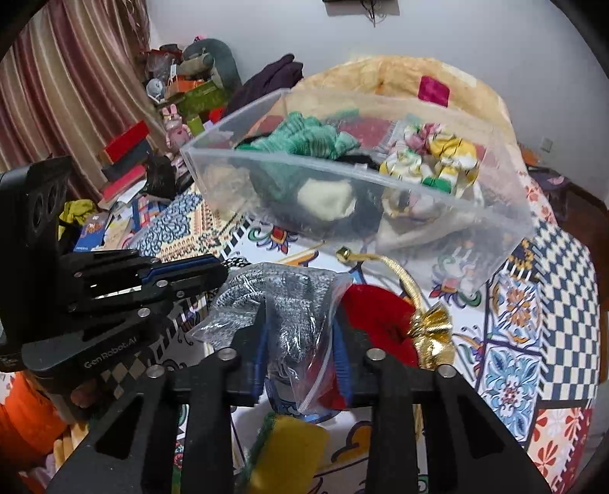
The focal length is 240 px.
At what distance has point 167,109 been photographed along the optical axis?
0.868 metres

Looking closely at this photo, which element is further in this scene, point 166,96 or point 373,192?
point 166,96

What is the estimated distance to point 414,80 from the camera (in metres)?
0.466

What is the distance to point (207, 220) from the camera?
227 mm

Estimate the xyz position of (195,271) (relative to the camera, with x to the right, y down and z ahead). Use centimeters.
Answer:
(-6.9, 1.5, 13.8)

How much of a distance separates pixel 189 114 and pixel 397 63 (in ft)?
4.471

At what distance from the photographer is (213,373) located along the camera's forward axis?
0.212ft

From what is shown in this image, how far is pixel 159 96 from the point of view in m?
1.279

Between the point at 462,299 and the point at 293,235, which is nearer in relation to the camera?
the point at 462,299

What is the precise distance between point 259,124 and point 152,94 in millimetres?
1877

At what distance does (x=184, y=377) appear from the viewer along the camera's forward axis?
0.065 meters

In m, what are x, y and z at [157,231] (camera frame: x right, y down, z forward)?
(-0.164, -0.018, 0.229)

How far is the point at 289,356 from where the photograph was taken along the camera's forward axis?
100mm

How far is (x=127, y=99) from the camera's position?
1118 millimetres

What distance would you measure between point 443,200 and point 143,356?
0.223 meters

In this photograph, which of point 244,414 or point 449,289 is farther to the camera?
point 449,289

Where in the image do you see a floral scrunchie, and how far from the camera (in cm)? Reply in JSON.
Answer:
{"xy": [435, 156], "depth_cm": 14.7}

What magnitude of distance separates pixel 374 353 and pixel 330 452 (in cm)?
7.8
